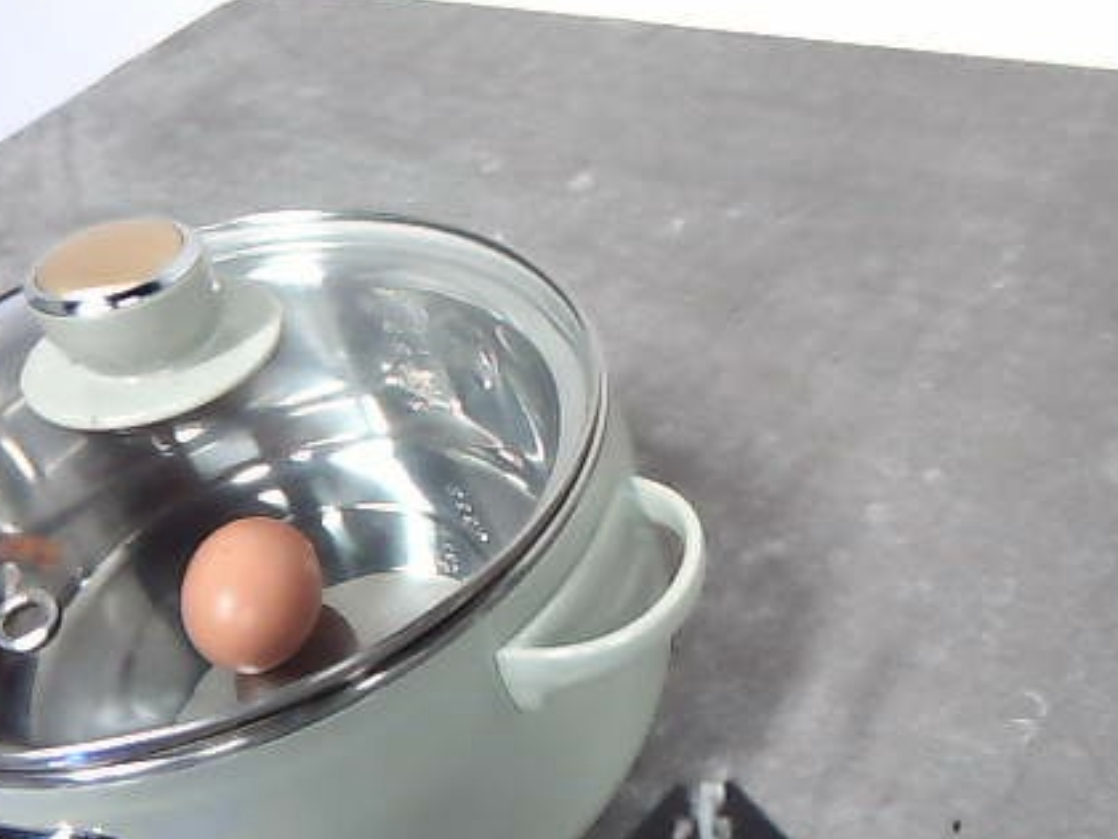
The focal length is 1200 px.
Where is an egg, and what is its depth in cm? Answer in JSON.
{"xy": [254, 579], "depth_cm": 38.0}
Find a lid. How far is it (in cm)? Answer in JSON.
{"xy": [397, 400], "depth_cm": 43.4}
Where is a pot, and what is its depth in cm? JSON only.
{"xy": [118, 811], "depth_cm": 28.0}
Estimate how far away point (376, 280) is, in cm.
41.8
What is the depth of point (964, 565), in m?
0.466
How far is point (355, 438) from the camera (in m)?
0.441
